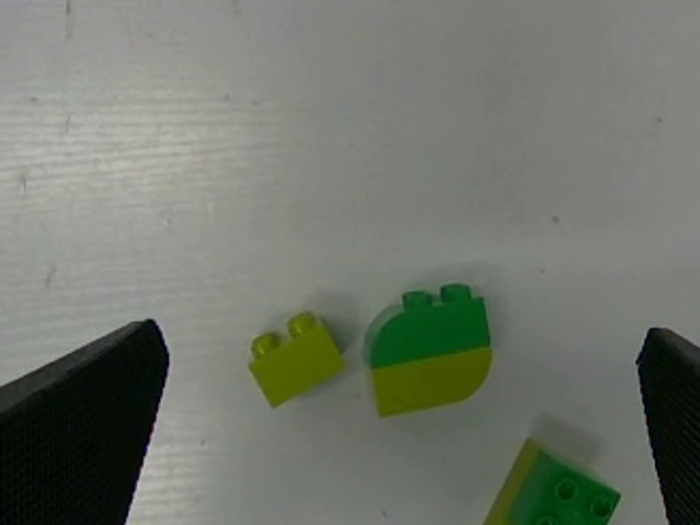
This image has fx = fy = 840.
Query: If objects are stored in an array ordered by image column, with index 0 at the left, which gets the last index: the yellow-green lego @ (290, 367) or the dark green lego @ (566, 506)?
Result: the dark green lego
Query: Rejecting the object shown lower in the frame, which of the dark green lego @ (566, 506) or the yellow-green lego @ (290, 367) would be chosen?
Result: the yellow-green lego
Query: If a vertical crop line were drawn between the yellow-green lego @ (290, 367) and the dark green lego @ (566, 506), which side, right or left, should you keep to retain the yellow-green lego @ (290, 367)?
Result: left
